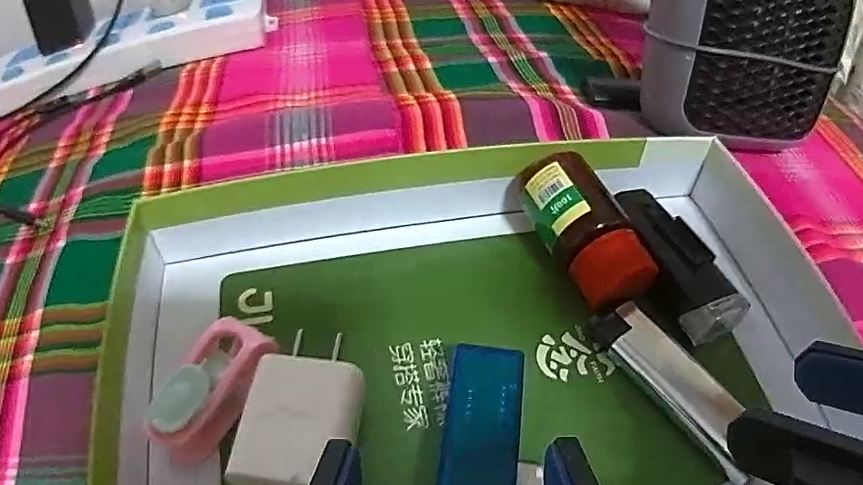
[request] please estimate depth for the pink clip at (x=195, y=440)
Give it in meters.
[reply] Close to 0.146 m.
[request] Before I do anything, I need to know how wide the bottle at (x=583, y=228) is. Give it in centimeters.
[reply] Just about 2.9 cm.
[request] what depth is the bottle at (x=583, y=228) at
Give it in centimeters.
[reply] The depth is 18.6 cm.
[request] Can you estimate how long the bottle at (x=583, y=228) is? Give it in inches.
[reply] I'd put the bottle at (x=583, y=228) at 2.3 in.
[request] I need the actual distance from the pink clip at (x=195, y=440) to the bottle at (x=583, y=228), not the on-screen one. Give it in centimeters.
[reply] It's about 14.1 cm.
